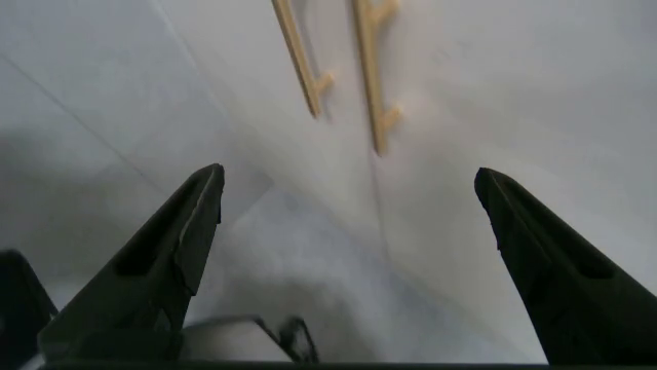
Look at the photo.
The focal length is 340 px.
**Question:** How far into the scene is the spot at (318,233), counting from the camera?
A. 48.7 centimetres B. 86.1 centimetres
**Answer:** B

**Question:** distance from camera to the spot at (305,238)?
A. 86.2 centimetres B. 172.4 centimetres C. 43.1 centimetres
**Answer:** A

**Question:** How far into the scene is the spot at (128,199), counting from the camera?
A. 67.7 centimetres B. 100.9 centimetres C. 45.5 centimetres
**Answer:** A

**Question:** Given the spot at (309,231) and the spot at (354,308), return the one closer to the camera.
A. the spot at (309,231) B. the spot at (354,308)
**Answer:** B

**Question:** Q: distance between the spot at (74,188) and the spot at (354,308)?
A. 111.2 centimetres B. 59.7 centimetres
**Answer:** B

